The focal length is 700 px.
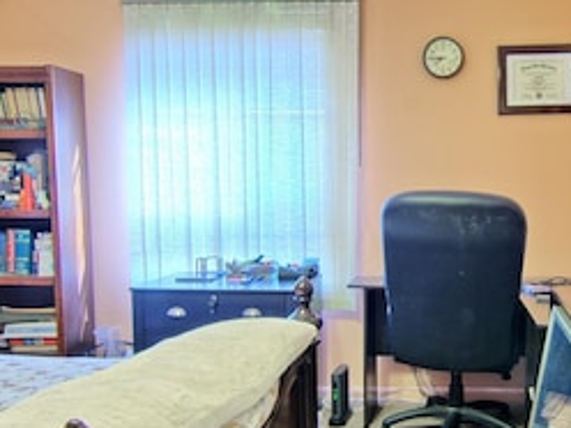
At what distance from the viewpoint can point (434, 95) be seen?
3682 mm

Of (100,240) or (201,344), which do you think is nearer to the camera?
(201,344)

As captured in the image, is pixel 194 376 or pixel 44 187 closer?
pixel 194 376

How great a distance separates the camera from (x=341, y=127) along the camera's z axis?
3.72 meters

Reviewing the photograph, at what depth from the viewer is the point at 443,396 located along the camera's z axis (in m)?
3.62

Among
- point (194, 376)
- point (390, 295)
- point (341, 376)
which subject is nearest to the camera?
point (194, 376)

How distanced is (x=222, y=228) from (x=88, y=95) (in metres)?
1.02

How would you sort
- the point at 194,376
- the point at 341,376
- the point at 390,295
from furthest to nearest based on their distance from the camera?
the point at 341,376
the point at 390,295
the point at 194,376

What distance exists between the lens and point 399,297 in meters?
2.93

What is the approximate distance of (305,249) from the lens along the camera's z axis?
3.80 m

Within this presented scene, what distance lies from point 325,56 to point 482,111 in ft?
2.88

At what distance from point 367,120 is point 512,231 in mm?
1320

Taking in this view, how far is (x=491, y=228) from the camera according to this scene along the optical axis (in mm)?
2672

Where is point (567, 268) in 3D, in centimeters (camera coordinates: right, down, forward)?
(154, 30, 358)

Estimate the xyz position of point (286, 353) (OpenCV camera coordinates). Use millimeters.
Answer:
(16, 400, 2029)

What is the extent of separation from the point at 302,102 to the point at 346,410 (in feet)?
5.29

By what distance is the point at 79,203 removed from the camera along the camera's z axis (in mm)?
4025

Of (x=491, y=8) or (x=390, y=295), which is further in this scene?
(x=491, y=8)

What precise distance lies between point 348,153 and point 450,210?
1087 millimetres

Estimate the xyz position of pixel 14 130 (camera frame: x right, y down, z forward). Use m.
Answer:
(-1.27, -0.41, 3.80)

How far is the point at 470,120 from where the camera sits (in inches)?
143

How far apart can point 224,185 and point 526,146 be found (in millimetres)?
1627

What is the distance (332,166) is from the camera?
374cm
